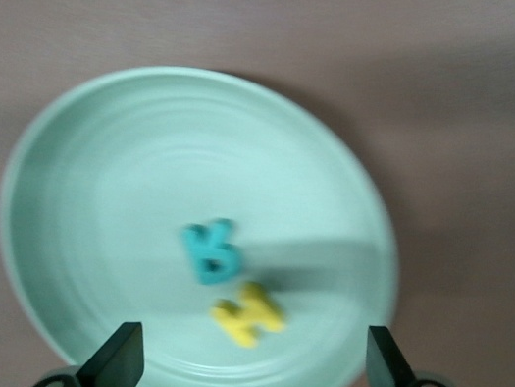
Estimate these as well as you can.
Q1. Fingers closer to the yellow letter at column 247, row 314 or the mint green plate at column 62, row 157? Reply in plain English.
A1. That's the yellow letter.

Q2. As viewed from the wrist camera, by how much is the teal letter at column 212, row 251 above or below the gripper's line? Round it. Reply in plain English.
A2. Roughly 3 centimetres up.

Q3. Teleop check — nudging the hand 5 centimetres forward, would it still be short of the teal letter at column 212, row 251?
A3. No.

